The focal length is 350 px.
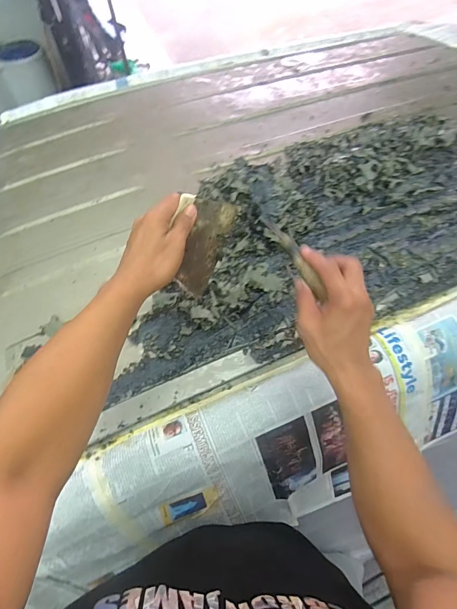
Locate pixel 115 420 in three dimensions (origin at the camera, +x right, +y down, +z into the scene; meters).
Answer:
(-0.162, 0.168, 0.495)

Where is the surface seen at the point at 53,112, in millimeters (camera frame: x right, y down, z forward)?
(-486, -530, 976)

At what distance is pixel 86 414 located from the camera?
317mm

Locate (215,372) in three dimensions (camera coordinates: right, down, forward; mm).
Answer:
(-19, 104, 519)

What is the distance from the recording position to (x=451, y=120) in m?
0.802

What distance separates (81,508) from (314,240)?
548mm

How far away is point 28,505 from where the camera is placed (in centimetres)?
25.0

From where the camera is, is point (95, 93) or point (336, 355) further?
point (95, 93)

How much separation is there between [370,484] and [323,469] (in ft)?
0.704

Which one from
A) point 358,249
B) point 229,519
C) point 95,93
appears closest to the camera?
point 229,519

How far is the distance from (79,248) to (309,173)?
479 mm

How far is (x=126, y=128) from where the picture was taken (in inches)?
33.93

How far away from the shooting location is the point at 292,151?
776 mm

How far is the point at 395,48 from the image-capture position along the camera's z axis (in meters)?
1.103

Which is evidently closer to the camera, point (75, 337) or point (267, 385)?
point (75, 337)

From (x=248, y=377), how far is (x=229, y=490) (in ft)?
0.534

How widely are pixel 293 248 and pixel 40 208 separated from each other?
1.905ft

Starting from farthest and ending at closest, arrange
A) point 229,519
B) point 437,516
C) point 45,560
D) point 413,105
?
point 413,105, point 229,519, point 45,560, point 437,516

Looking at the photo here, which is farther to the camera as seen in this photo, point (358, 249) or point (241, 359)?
point (358, 249)

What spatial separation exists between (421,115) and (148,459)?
2.999 ft

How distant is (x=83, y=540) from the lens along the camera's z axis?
0.455 m

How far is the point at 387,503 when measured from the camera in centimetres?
33.4

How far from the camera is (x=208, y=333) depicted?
548mm
